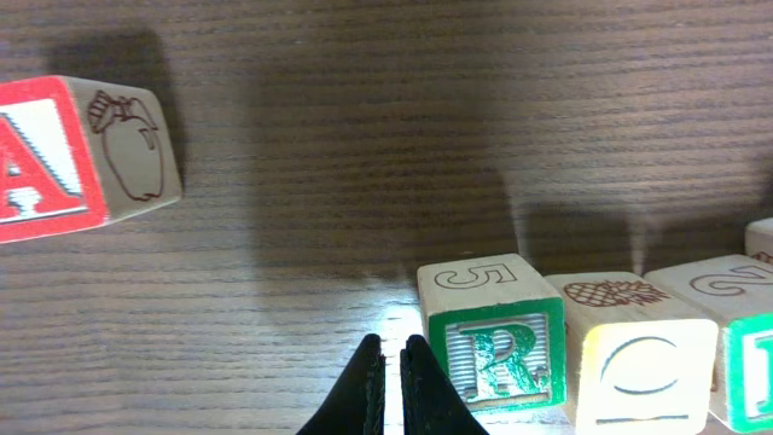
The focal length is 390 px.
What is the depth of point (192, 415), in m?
0.12
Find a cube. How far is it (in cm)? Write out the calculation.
Location: (640, 336)
Edge pixels: (567, 354), (713, 351)
Size in the image = √((713 − 567)² + (354 − 351)²) = 146 px
Physical size ≈ 3.1 cm
Distance from the camera = focal length × physical size ÷ size in the image = 390 × 3.1 ÷ 146 = 8.3 cm
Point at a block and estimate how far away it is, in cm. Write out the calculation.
Location: (87, 158)
Edge pixels: (69, 78), (92, 227)
Size in the image = √((92 − 69)² + (227 − 78)²) = 151 px
Physical size ≈ 2.9 cm
Distance from the camera = focal length × physical size ÷ size in the image = 390 × 2.9 ÷ 151 = 7.5 cm
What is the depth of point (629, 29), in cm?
10.1
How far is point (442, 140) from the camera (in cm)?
10.6
